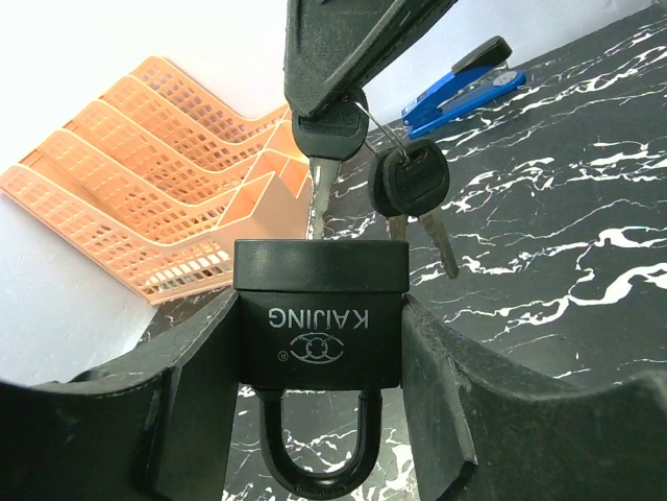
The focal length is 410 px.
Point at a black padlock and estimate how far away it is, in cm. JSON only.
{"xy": [320, 302], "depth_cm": 12.3}
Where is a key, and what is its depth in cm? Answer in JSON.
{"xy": [415, 180], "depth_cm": 15.8}
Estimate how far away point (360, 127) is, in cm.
14.0
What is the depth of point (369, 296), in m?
0.124
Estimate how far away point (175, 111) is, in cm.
67.2
